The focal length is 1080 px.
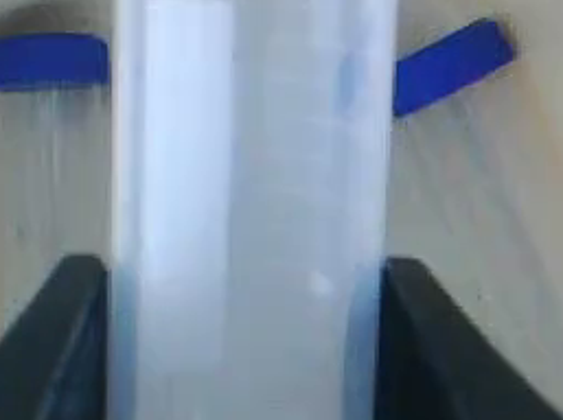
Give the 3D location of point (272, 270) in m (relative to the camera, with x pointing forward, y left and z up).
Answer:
(0.092, 0.001, -0.005)

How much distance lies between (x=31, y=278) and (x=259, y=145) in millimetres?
228

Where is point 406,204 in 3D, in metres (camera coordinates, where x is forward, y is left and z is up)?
(0.294, -0.033, 0.002)

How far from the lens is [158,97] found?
0.298 feet

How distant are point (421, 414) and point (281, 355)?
0.01m

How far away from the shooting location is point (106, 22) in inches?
11.67

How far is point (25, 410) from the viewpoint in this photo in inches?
3.14

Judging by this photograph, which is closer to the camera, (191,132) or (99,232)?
(191,132)

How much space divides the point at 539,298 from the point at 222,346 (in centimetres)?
20.8

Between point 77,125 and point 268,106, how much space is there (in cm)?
22.1

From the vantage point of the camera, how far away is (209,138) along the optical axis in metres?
0.09

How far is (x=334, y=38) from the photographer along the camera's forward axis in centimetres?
8.9

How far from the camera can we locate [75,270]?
0.334 ft

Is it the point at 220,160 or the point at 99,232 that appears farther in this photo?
the point at 99,232

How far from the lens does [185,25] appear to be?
0.09 meters

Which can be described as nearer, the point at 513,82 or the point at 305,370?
the point at 305,370

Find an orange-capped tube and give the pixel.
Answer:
(246,121)

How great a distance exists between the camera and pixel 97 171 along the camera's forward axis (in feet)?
0.99
